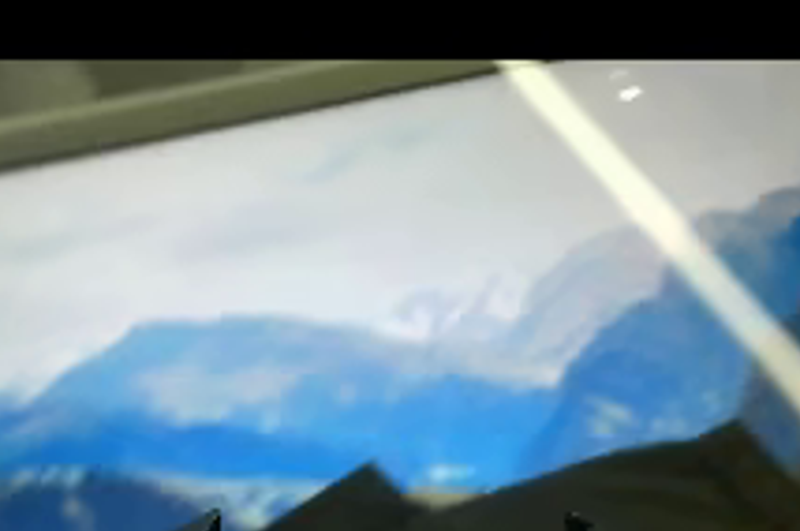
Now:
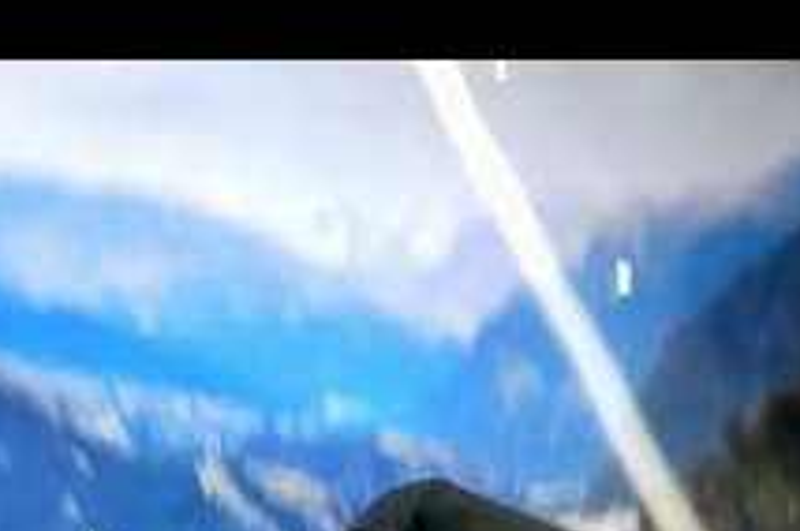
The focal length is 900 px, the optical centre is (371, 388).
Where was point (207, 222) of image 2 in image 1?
[303, 337]
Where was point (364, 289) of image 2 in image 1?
[444, 366]
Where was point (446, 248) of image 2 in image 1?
[518, 315]
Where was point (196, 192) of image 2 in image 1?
[293, 315]
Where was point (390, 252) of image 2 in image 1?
[466, 329]
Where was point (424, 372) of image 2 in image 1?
[505, 427]
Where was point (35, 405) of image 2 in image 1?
[176, 510]
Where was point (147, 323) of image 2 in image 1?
[260, 429]
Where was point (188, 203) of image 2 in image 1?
[287, 326]
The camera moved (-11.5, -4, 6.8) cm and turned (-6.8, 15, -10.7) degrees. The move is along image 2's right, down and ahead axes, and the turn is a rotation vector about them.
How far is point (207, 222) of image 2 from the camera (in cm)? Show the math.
In image 1: (303, 337)
Lens distortion: small
Without the rotation = (303, 337) rotated by (6.8, -15, 10.7) degrees = (76, 187)
Disparity in x = 76 - 207 = -131 px
Pixels from centre = 76 - 371 = -295 px
Depth = (focal length · move right - pixels from centre · move ahead) / disparity = (900 · (-11.5) - (-295) · 6.8) / (-131) = (-10350 - (-2006)) / (-131) = -8344 / (-131) = 63.7 cm
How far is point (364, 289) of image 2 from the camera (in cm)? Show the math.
In image 1: (444, 366)
Lens distortion: small
Without the rotation = (444, 366) rotated by (6.8, -15, 10.7) degrees = (220, 249)
Disparity in x = 220 - 364 = -144 px
Pixels from centre = 220 - 371 = -151 px
Depth = (focal length · move right - pixels from centre · move ahead) / disparity = (900 · (-11.5) - (-151) · 6.8) / (-144) = (-10350 - (-1026.8)) / (-144) = -9323.2 / (-144) = 64.7 cm
